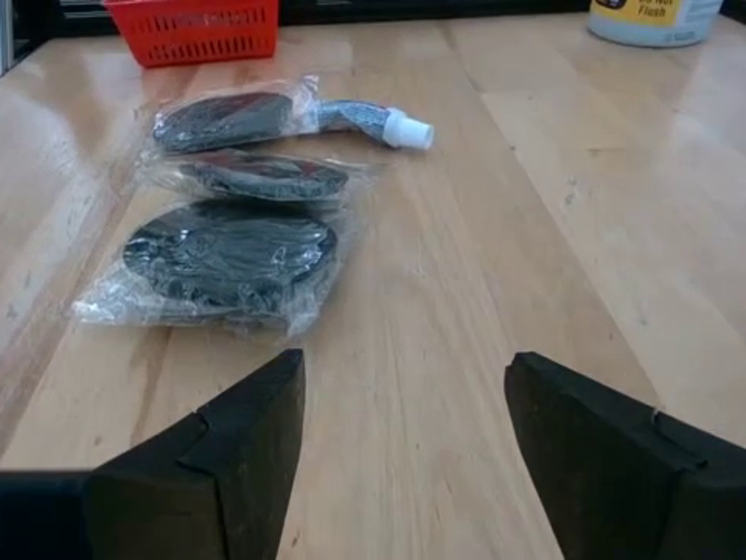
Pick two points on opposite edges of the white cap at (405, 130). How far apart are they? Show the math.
Physical size ≈ 3.1 cm
Edges: (384, 124), (432, 139)
Size in the image = √((432 - 384)² + (139 - 124)²) = 50 px
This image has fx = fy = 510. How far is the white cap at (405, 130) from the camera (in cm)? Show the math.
Distance = focal length × physical size / size in the image = 510 × 3.1 / 50 = 31.6 cm
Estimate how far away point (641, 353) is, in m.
0.203
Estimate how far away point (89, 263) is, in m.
0.256
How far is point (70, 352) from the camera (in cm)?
21.2
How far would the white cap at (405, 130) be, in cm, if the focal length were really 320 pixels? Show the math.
Distance = focal length × physical size / size in the image = 320 × 3.1 / 50 = 19.8 cm
